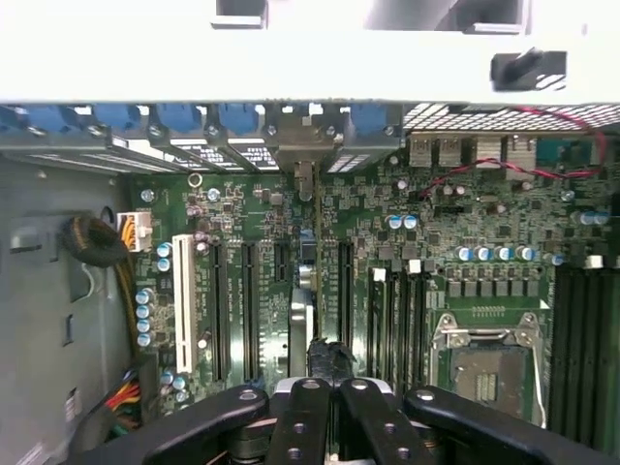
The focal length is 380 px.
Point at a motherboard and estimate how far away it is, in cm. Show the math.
Pixel: (429, 276)
Edges: (136, 269), (555, 282)
Size in pixels = sqrt((555 - 136)**2 + (282 - 269)**2) = 419 px
True size ~ 27.5 cm
Distance = focal length * true size / size in pixels = 380 * 27.5 / 419 = 24.9 cm
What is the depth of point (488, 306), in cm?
25.1
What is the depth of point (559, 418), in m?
0.257
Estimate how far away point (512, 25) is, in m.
0.222
